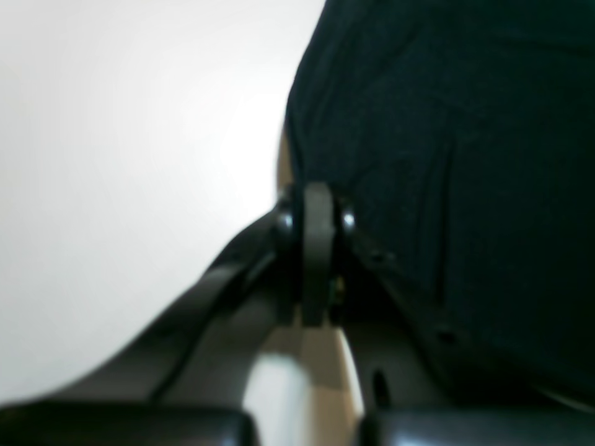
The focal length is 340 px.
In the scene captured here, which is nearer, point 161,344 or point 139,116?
point 161,344

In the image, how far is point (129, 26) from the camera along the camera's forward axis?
155 millimetres

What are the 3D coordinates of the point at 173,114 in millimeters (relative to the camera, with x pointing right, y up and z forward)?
(-53, 46, 146)

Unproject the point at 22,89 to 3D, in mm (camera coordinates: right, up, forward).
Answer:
(-116, 56, 144)

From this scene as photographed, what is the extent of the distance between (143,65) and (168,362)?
0.463 feet

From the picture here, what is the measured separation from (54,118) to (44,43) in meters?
0.039

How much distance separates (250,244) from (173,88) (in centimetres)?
9.6

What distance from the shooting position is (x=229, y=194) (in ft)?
0.454

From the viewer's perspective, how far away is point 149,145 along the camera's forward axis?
0.141 metres

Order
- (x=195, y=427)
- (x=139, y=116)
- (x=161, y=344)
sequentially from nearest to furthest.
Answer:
(x=195, y=427)
(x=161, y=344)
(x=139, y=116)

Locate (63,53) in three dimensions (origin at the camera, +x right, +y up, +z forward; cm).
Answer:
(-10.2, 7.4, 14.9)

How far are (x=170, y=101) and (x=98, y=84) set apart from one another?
0.031m

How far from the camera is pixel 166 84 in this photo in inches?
5.86

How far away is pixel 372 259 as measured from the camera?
0.087 meters

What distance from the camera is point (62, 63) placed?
0.486ft

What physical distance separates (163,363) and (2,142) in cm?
14.0

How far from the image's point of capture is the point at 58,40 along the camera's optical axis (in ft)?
0.496

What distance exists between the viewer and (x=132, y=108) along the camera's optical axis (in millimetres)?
145

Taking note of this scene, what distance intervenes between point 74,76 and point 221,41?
6.5 cm

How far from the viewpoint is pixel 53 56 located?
0.149m

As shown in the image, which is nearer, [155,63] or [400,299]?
[400,299]

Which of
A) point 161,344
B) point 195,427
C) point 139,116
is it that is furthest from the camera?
point 139,116

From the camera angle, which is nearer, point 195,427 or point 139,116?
point 195,427
